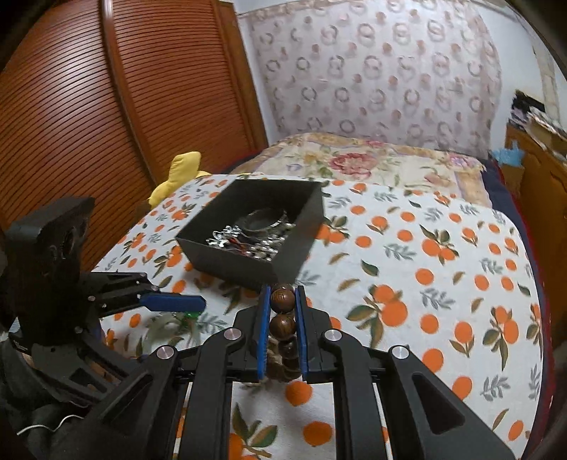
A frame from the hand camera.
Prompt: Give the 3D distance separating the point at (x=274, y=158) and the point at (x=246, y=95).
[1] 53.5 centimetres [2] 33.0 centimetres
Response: 1

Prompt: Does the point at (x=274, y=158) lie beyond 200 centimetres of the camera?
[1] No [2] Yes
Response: 1

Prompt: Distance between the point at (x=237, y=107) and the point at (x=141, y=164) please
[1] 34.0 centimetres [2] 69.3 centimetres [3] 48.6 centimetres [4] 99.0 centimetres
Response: 2

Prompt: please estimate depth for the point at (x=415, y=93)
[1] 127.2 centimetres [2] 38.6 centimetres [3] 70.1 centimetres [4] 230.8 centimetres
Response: 1

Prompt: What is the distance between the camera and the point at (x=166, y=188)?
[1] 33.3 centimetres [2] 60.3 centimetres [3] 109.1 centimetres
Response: 2

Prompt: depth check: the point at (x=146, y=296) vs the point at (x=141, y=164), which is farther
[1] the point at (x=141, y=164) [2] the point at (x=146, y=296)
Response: 1

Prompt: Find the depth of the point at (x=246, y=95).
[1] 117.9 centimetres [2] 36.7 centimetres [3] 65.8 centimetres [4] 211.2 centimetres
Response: 1

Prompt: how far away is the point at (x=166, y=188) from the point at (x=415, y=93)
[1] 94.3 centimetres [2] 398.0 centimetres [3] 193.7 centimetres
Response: 3

